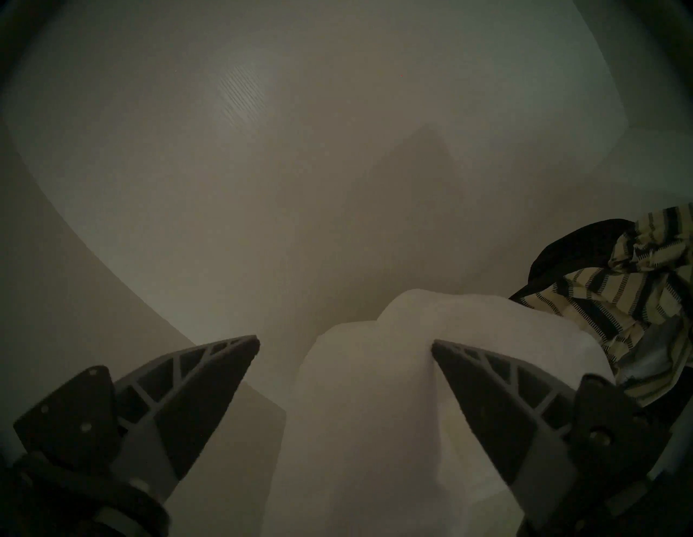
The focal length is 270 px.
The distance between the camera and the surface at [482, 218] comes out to 42.1 centimeters.
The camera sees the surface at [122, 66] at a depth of 25.4 centimeters.
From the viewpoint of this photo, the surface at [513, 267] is 41.7 centimeters away.
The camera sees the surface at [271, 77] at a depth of 30.2 centimeters.
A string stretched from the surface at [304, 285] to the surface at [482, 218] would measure 30.8 centimeters.
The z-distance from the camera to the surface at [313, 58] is 30.4 centimeters.
